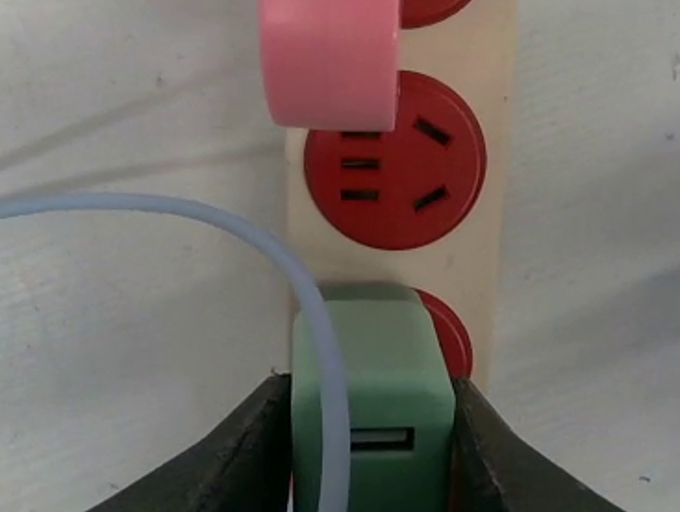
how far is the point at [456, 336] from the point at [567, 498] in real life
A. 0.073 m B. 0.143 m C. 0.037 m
A. 0.073 m
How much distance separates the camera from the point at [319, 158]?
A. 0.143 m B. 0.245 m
A. 0.143 m
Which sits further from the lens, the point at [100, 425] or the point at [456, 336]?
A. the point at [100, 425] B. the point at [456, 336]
A. the point at [100, 425]
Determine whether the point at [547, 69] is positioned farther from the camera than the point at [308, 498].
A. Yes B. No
A. Yes
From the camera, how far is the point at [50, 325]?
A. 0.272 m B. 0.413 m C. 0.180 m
C. 0.180 m
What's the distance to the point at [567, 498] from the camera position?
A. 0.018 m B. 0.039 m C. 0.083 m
C. 0.083 m
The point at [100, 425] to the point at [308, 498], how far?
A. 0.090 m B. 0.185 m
A. 0.090 m
